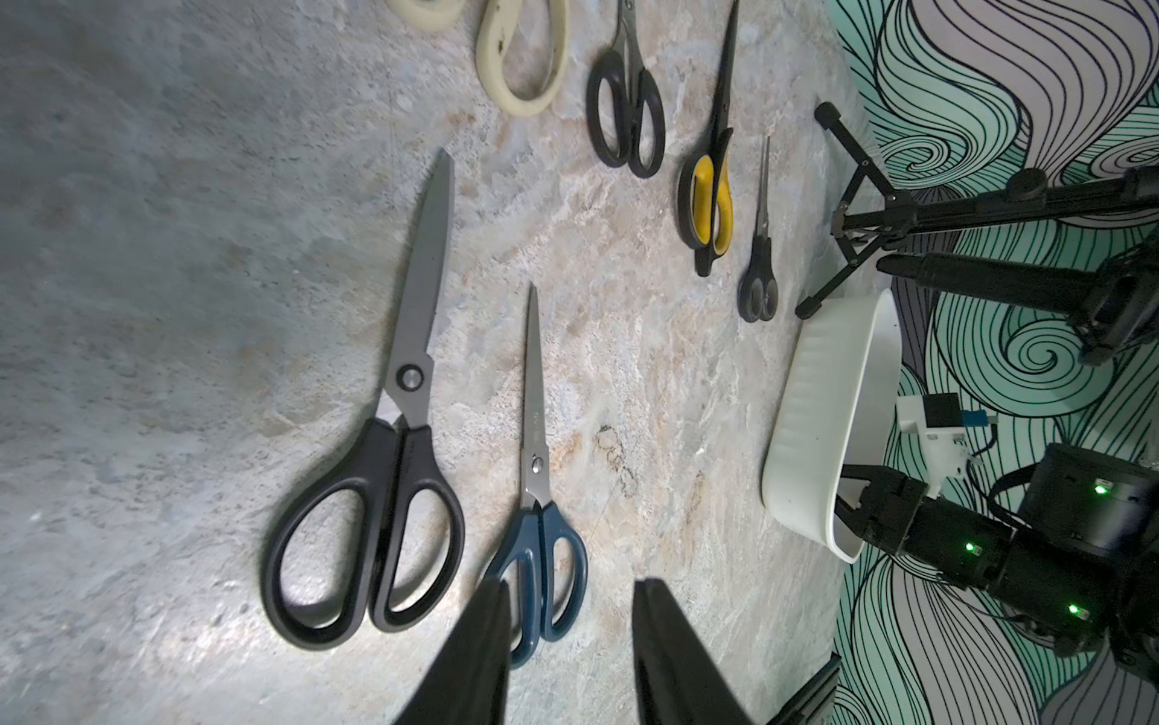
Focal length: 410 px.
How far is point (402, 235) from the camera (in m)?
0.152
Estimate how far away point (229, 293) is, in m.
0.121
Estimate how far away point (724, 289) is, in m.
0.314
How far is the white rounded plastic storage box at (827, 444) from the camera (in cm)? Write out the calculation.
Actual size ~ 21.5 cm
Edges: (806, 536), (862, 297)
Apparent size = sqrt((862 - 806)**2 + (536 - 297)**2) = 245 px
Distance from the camera = focal length * actual size / apparent size = 410 * 21.5 / 245 = 36.0 cm
